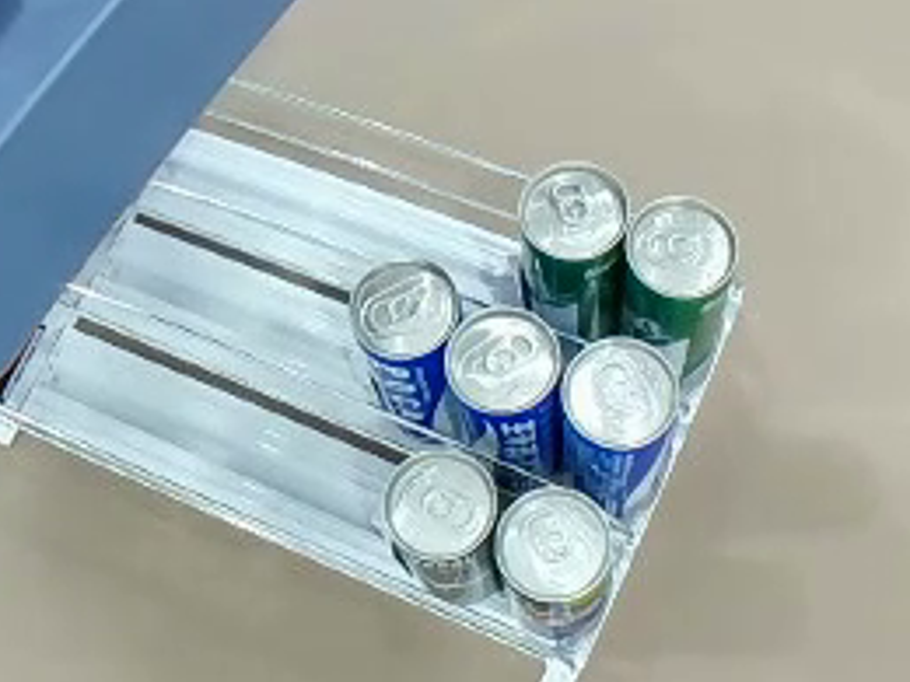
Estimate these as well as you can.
Q: From where this photo was taken, how far away is the blue can at <502, 368>? Round it.
A: Roughly 55 centimeters.
Q: Please work out how wide the blue can at <502, 368> is. Round it.
A: Roughly 5 centimeters.
